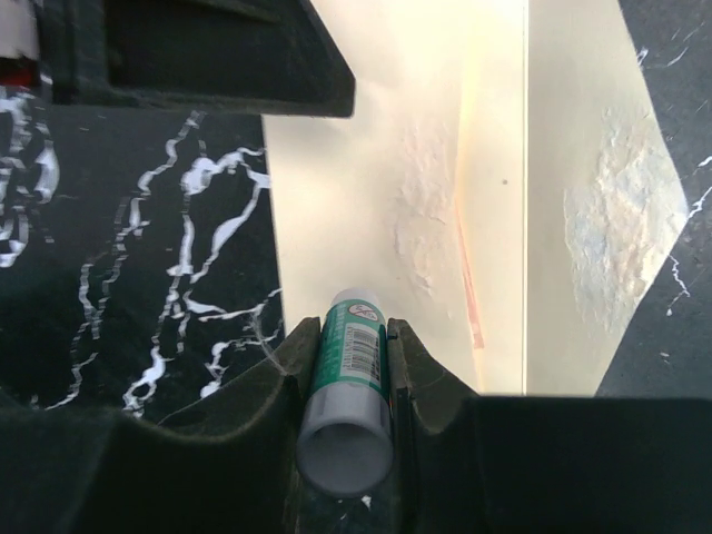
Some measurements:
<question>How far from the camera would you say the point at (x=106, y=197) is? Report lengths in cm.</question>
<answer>24.7 cm.</answer>
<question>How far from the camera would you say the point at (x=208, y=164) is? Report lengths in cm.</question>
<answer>22.7 cm.</answer>
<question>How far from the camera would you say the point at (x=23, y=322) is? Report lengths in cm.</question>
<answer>28.1 cm.</answer>
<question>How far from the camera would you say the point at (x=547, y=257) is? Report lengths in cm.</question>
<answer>19.0 cm.</answer>
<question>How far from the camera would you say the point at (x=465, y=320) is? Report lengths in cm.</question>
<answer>20.5 cm.</answer>
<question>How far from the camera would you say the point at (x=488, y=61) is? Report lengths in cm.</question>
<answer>18.2 cm.</answer>
